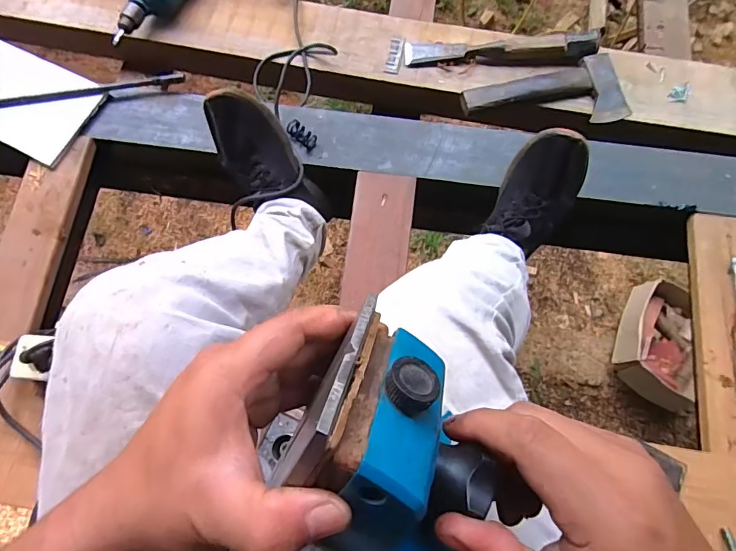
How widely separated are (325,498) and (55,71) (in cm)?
97.8

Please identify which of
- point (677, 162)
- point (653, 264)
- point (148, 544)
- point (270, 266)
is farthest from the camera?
point (653, 264)

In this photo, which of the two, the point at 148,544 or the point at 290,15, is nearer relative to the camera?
the point at 148,544

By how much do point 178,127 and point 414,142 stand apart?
37.5 centimetres

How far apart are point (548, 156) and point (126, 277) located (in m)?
0.514

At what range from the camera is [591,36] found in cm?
77.1

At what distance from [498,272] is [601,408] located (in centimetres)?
132.6

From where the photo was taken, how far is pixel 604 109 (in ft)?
2.493

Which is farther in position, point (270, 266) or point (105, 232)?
point (105, 232)

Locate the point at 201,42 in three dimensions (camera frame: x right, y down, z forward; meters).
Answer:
(-0.305, -0.426, 0.826)

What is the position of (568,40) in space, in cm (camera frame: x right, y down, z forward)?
(34.2, -40.2, 77.4)

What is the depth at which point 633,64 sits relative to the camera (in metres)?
0.793

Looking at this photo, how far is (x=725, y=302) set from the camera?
623mm

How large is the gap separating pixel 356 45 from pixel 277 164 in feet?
1.102

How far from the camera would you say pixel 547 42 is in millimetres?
773

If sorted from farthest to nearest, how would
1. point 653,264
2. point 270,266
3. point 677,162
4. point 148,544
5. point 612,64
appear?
point 653,264 → point 612,64 → point 677,162 → point 270,266 → point 148,544

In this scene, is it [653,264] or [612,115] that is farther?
[653,264]

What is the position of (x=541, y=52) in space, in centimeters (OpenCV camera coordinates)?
(29.8, -38.4, 77.8)

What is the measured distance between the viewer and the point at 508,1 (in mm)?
1976

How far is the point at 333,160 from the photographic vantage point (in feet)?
2.291

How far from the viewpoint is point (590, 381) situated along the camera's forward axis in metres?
1.491

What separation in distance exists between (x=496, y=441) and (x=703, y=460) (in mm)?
564

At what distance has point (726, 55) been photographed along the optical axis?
1875 mm
